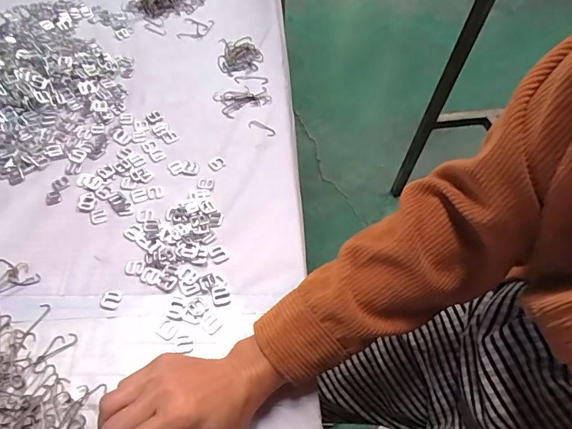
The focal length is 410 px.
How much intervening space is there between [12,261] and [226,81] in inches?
13.98

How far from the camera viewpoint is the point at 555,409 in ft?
1.064

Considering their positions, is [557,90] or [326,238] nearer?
[557,90]

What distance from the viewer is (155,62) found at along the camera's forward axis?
0.614 m

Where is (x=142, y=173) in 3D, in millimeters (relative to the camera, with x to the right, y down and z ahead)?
(-169, -46, 477)

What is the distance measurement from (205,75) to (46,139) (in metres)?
0.230

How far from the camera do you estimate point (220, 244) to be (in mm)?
426

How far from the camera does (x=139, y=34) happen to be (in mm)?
650

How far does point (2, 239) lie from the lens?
414 mm

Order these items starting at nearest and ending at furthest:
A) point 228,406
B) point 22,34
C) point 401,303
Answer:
point 228,406 < point 401,303 < point 22,34

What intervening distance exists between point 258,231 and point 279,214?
32mm

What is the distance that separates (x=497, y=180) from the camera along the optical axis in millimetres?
285

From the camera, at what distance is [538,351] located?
13.68 inches

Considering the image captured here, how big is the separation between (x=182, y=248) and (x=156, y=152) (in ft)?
0.485

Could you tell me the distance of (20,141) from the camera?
1.628ft

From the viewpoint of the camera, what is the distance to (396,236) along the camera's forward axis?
0.327 metres

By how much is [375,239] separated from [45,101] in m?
0.463

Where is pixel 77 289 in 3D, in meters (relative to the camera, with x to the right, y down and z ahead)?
(-0.204, 0.074, 0.386)

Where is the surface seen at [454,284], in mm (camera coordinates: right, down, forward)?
(131, 56, 330)

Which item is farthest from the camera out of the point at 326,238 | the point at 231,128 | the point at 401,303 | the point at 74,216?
the point at 326,238

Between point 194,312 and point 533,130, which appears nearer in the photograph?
point 533,130

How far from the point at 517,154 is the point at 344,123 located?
1.602 meters

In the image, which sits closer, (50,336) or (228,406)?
(228,406)
